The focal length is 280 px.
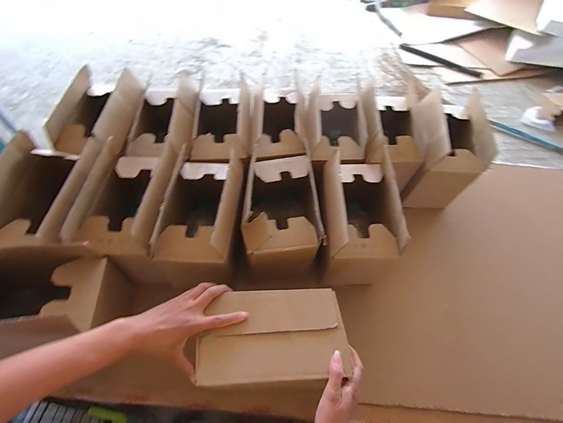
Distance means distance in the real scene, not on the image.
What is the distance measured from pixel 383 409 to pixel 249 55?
261.8 centimetres

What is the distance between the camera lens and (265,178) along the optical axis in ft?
1.943

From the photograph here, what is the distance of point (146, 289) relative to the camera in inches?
24.35

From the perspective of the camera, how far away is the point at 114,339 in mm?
381

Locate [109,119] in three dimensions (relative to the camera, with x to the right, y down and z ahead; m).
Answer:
(-0.356, -0.190, 0.578)

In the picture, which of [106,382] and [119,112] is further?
[119,112]

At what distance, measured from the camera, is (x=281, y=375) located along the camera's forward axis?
403 mm

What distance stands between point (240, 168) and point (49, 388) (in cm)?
44.3

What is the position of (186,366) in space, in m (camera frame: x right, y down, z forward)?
(-0.142, 0.231, 0.418)

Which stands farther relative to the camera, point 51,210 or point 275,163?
point 275,163

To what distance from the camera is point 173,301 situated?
446mm

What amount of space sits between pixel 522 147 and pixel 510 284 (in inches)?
67.33

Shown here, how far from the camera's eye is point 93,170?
0.510 meters

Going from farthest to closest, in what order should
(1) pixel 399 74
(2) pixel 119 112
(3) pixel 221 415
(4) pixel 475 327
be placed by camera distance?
1. (1) pixel 399 74
2. (3) pixel 221 415
3. (4) pixel 475 327
4. (2) pixel 119 112

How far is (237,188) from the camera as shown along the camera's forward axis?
568 mm

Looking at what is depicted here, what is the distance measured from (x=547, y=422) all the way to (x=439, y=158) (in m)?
0.547

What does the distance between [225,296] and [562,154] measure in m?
2.724

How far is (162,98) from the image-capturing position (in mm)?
694

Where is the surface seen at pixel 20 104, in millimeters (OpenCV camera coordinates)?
(-1821, -748, 1953)

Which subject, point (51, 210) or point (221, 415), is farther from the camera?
point (221, 415)

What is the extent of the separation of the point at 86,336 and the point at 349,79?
249.6cm

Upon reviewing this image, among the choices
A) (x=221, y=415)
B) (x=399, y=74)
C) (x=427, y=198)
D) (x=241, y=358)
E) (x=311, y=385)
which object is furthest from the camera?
(x=399, y=74)

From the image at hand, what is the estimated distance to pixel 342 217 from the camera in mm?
497
